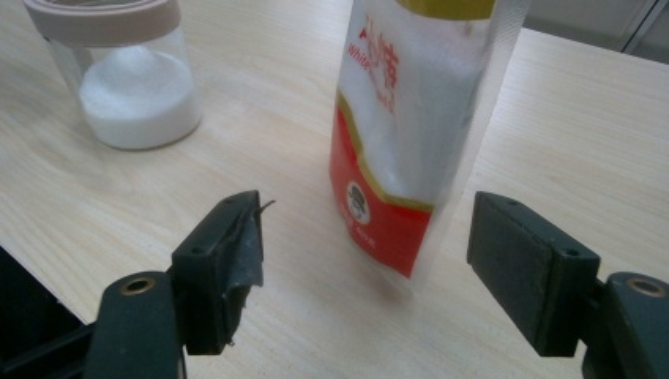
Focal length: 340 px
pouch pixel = column 411, row 135
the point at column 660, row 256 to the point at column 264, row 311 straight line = 23.3 centimeters.
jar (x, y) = column 134, row 79
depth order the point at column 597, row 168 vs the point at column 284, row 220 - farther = The point at column 597, row 168.
